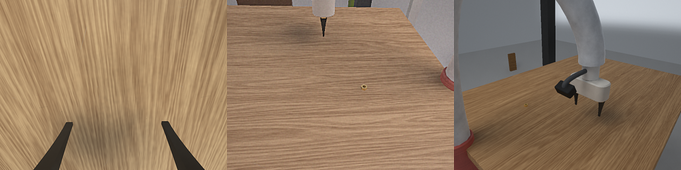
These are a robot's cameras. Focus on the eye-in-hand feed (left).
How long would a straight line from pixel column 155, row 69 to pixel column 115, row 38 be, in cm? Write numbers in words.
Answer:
Six centimetres
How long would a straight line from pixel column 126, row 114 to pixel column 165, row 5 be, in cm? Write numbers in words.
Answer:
Thirteen centimetres
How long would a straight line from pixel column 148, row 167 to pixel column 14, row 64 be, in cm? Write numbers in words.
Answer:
Twenty-six centimetres
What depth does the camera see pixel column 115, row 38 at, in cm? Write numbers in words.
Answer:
Thirteen centimetres
